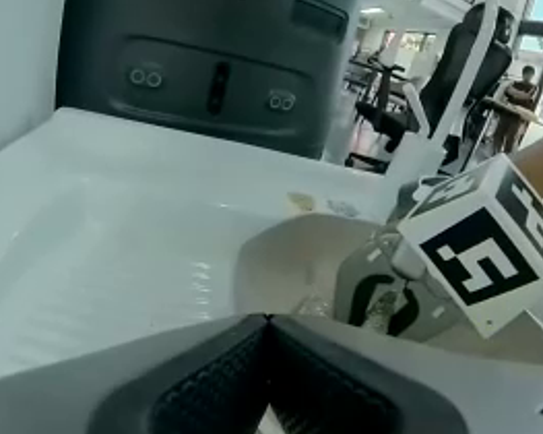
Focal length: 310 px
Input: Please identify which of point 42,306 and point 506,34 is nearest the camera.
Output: point 42,306
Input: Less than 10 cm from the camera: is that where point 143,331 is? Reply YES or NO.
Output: NO
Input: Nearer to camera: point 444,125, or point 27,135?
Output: point 27,135
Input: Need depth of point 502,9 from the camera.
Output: roughly 99.5 cm
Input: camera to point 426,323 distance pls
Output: roughly 22.5 cm
